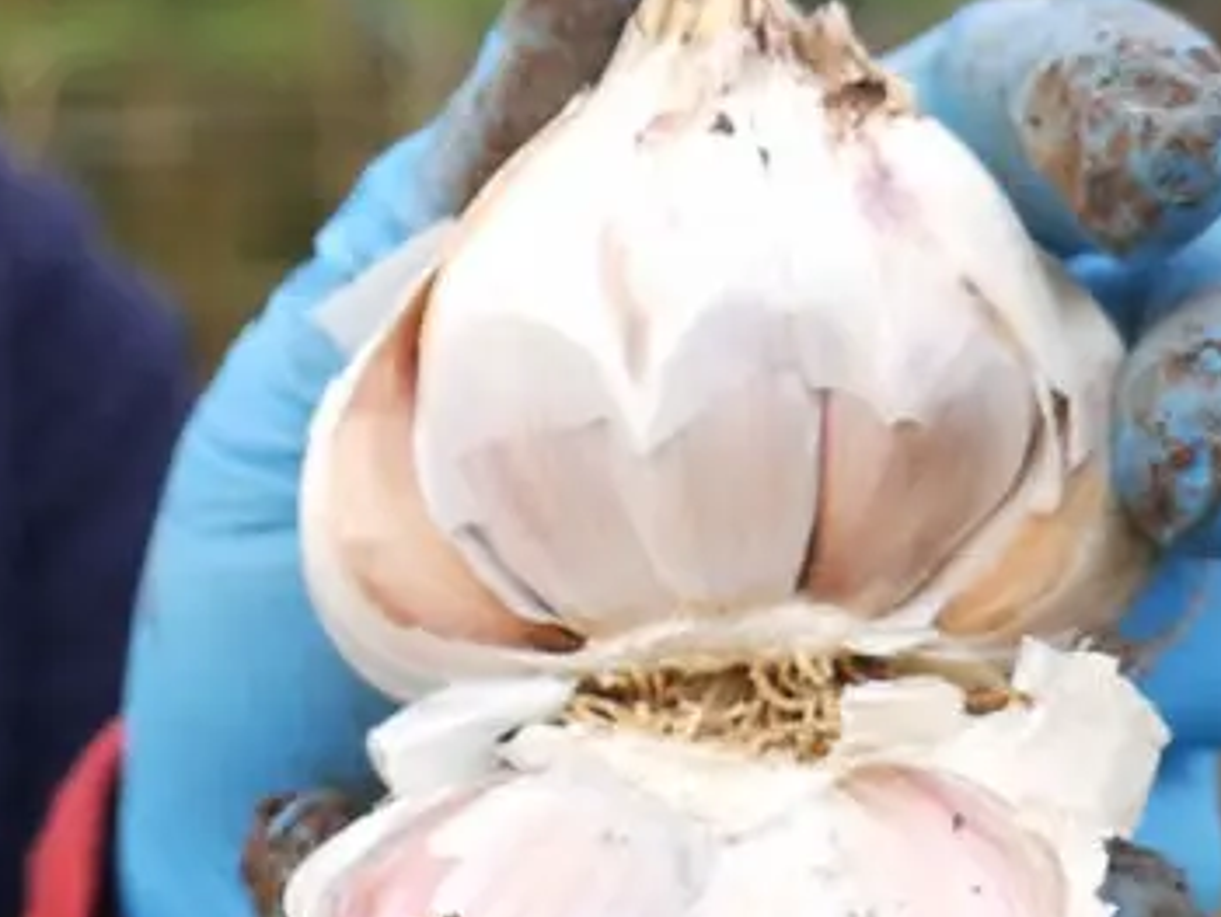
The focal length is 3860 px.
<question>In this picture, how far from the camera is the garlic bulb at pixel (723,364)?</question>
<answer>29.7 cm.</answer>
